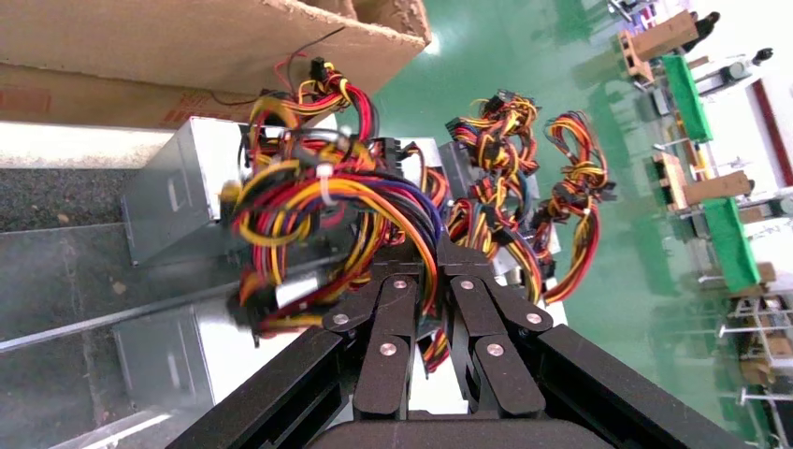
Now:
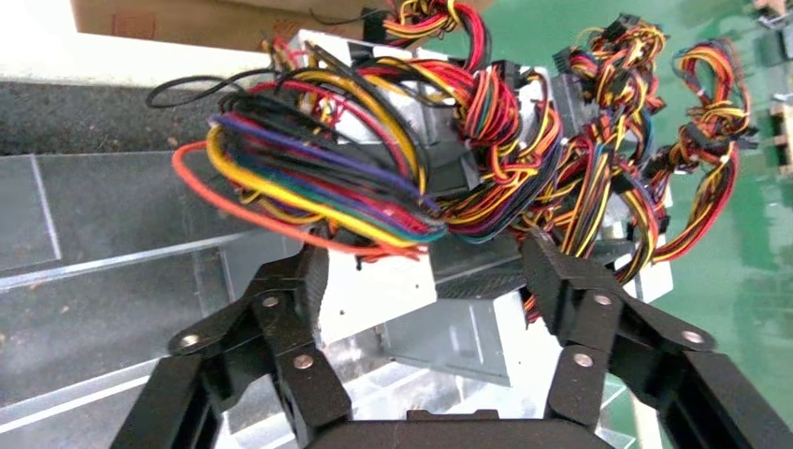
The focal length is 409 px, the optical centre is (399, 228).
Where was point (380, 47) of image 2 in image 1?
[273, 128]
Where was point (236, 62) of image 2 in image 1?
[131, 141]
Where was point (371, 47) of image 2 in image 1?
[263, 128]
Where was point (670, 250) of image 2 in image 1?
[559, 291]
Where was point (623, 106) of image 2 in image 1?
[500, 169]
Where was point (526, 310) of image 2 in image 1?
[426, 360]
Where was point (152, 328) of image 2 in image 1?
[28, 420]
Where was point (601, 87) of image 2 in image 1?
[481, 154]
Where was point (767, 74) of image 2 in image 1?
[646, 128]
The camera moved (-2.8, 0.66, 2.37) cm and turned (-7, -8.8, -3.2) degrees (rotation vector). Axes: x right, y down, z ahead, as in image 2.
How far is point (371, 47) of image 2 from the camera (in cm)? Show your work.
Same point in image 1: (263, 128)
Lens distortion: small
Corrected for the turn = (263, 128) rotated by (7, 8.8, 3.2) degrees = (333, 72)
Shift in x = 333 - 371 = -38 px
Pixels from centre = 333 - 399 = -66 px
Depth = (focal length × move right - pixels from centre × move ahead) / shift = (409 × (-2.8) - (-66) × 2.37) / (-38) = (-1145.2 - (-156.42)) / (-38) = -988.78 / (-38) = 26.0 cm
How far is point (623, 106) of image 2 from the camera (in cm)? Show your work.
Same point in image 1: (500, 169)
Lens distortion: small
Corrected for the turn = (500, 169) rotated by (7, 8.8, 3.2) degrees = (578, 120)
Shift in x = 578 - 623 = -45 px
Pixels from centre = 578 - 399 = 179 px
Depth = (focal length × move right - pixels from centre × move ahead) / shift = (409 × (-2.8) - 179 × 2.37) / (-45) = (-1145.2 - 424.23) / (-45) = -1569.43 / (-45) = 34.9 cm
